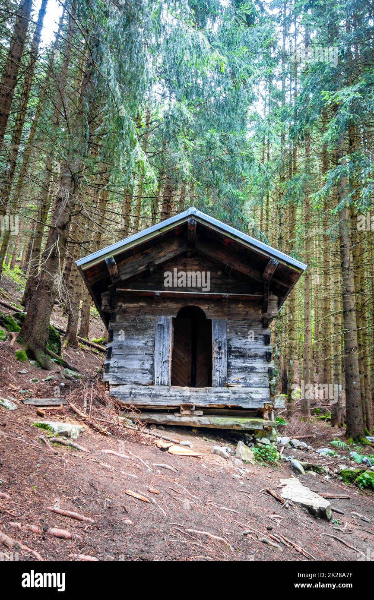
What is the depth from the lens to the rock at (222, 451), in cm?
625.4
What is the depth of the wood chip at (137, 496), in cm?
358.6
